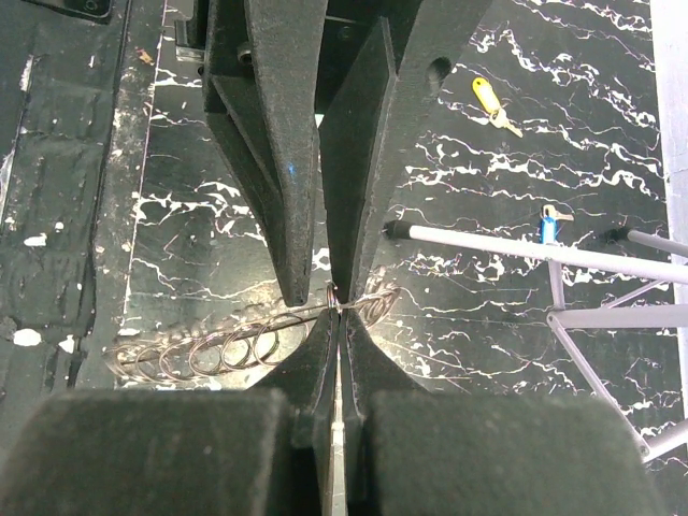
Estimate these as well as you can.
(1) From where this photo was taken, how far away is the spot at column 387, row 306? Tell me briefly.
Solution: The depth of the spot at column 387, row 306 is 43.2 centimeters.
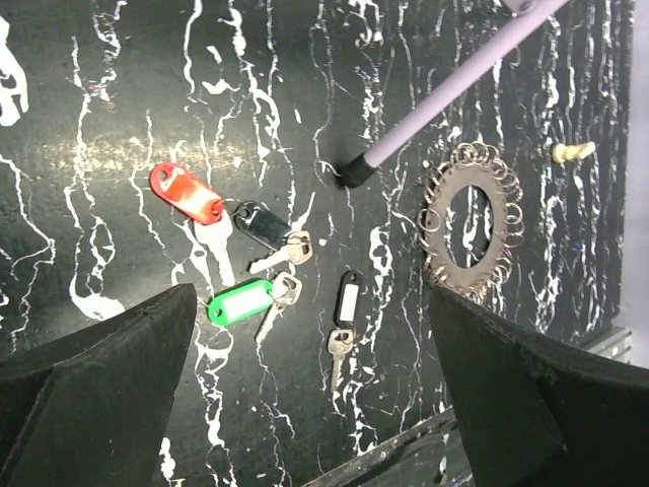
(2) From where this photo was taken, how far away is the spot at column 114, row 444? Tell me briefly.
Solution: The depth of the spot at column 114, row 444 is 9.0 centimeters.
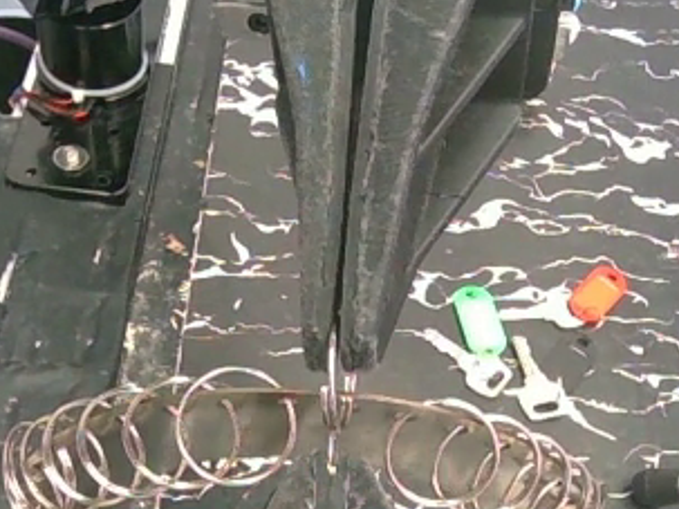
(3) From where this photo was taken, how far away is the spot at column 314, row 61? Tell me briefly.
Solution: The depth of the spot at column 314, row 61 is 14.7 centimeters.
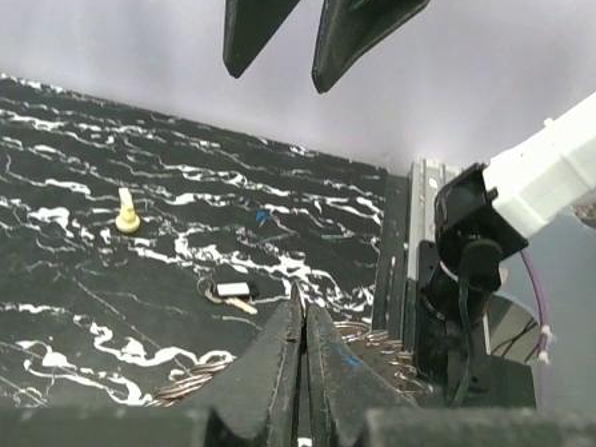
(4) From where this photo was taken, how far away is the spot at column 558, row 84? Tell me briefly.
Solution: The depth of the spot at column 558, row 84 is 66.9 centimeters.
